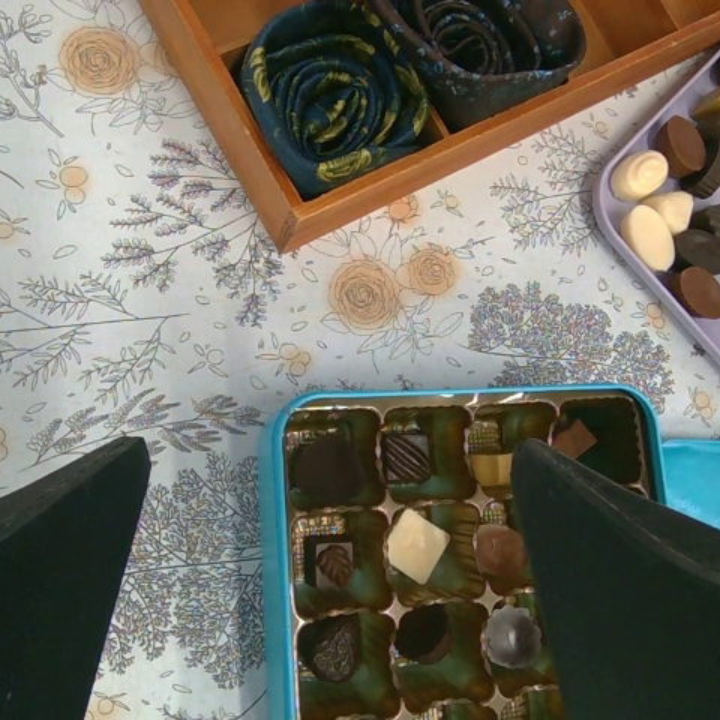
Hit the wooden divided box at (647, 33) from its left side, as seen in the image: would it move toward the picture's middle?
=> no
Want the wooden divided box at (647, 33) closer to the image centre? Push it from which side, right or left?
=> right
